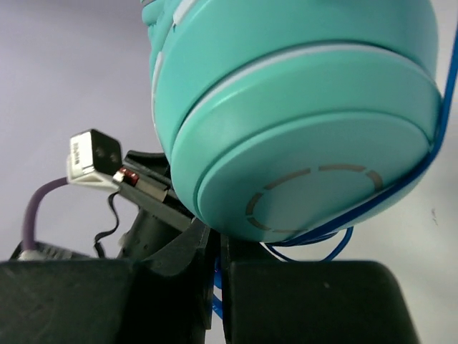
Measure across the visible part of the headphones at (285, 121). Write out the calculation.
True size ≈ 7.8 cm
Edge pixels: (154, 121), (437, 121)
Size in pixels = 437 − 154 = 283 px
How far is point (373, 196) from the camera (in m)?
0.089
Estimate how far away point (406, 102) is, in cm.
6.5
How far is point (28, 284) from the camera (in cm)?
3.2
